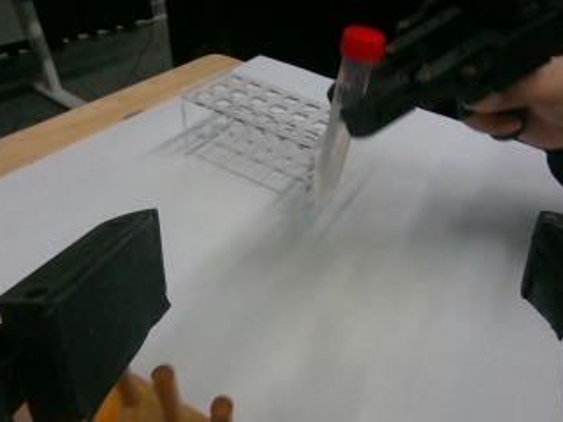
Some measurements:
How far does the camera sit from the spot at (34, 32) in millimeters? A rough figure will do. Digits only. 1515
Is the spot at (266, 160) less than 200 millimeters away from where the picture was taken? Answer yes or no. no
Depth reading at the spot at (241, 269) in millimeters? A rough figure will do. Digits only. 315
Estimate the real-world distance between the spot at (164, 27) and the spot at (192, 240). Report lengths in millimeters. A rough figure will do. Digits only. 2527
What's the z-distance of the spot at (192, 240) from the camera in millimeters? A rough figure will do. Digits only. 336
